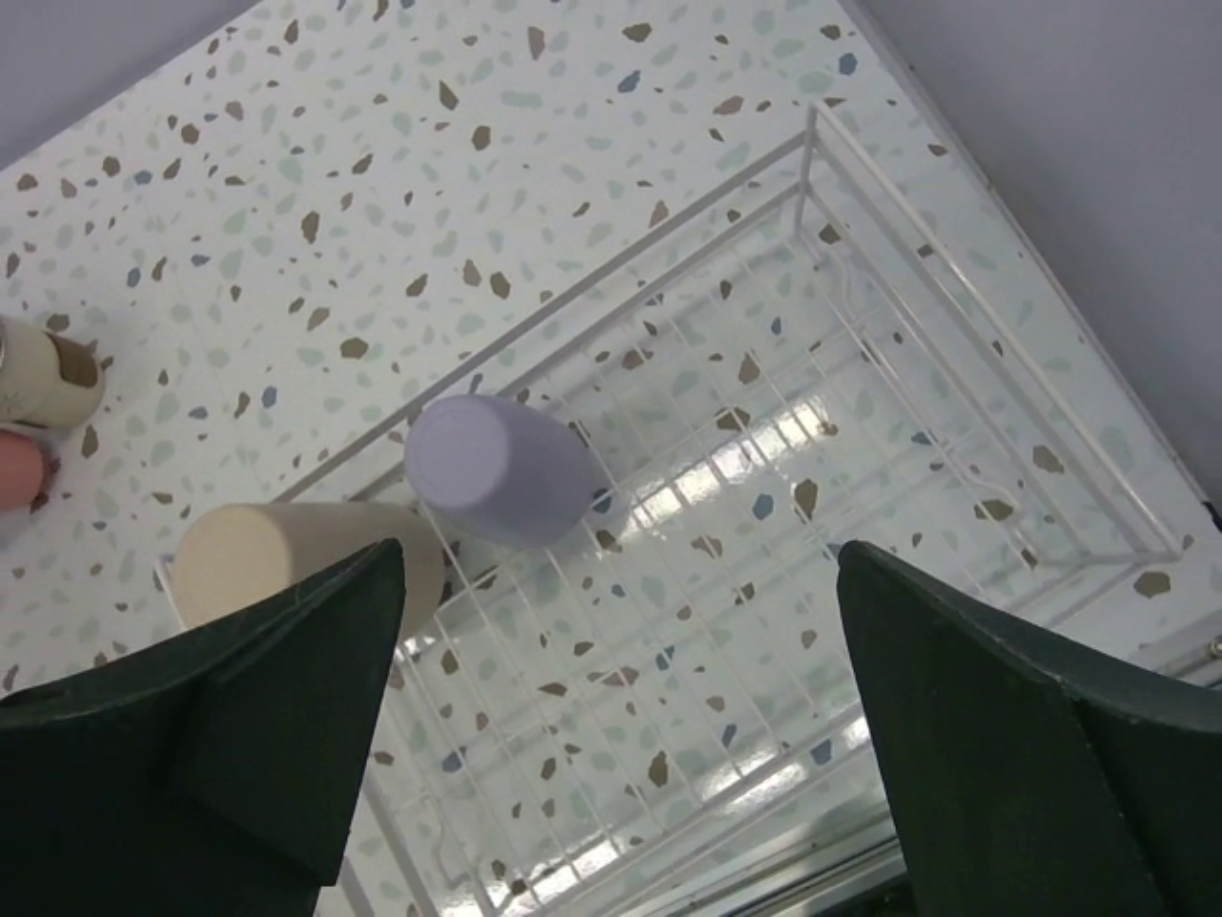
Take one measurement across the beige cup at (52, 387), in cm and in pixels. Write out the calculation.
Physical span ≈ 6.6 cm
Edge pixels: (52, 335), (52, 426)
Apparent span = 426 − 335 = 91 px
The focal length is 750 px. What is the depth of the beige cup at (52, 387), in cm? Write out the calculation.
Depth = focal length × physical span ÷ apparent span = 750 × 6.6 ÷ 91 = 54.4 cm
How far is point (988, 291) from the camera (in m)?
0.46
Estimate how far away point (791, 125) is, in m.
0.49
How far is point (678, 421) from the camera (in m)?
0.48
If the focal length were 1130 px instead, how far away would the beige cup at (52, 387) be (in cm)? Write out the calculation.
Depth = focal length × physical span ÷ apparent span = 1130 × 6.6 ÷ 91 = 82.0 cm
